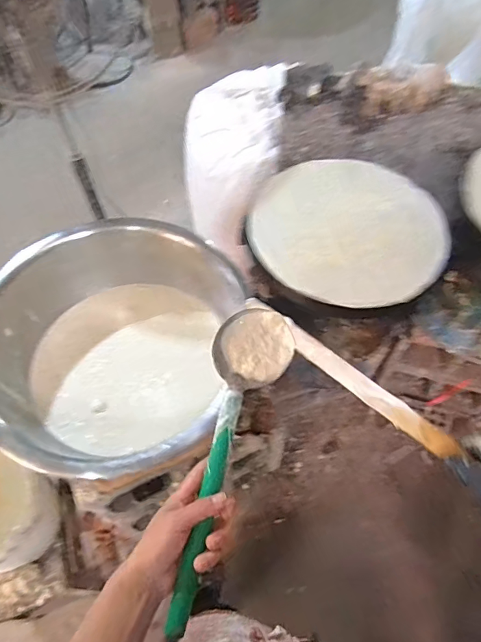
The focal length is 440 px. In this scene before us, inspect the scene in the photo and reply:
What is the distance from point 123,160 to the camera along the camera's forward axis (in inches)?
84.56

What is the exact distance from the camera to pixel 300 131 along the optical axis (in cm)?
128.8

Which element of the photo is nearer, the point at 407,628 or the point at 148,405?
the point at 148,405

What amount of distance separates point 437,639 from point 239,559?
592 millimetres

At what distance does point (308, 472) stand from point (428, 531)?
40.7cm

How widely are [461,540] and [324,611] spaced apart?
461 millimetres

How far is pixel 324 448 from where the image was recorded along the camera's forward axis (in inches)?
58.93

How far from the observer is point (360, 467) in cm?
145.9

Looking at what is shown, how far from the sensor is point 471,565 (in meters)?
1.251

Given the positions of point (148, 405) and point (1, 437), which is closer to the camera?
point (1, 437)

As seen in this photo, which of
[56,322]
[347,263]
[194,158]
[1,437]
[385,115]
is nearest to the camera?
[1,437]

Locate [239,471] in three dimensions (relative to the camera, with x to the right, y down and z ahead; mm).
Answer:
(0, 426, 1250)

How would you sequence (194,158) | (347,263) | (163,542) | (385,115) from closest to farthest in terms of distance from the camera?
(163,542) → (347,263) → (385,115) → (194,158)

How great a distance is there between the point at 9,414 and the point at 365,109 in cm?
110.0

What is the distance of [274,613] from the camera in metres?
1.219

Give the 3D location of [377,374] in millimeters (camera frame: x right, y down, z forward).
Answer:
(468, 184, 1483)

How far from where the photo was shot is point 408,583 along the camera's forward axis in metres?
1.276

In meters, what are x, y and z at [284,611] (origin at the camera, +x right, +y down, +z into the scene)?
(0.126, 0.816, 1.229)

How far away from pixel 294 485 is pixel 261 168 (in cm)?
100.7

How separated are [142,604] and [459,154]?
1343 mm

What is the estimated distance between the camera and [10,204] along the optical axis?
2.143 meters

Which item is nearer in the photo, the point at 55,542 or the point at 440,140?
the point at 55,542

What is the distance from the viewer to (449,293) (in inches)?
42.42
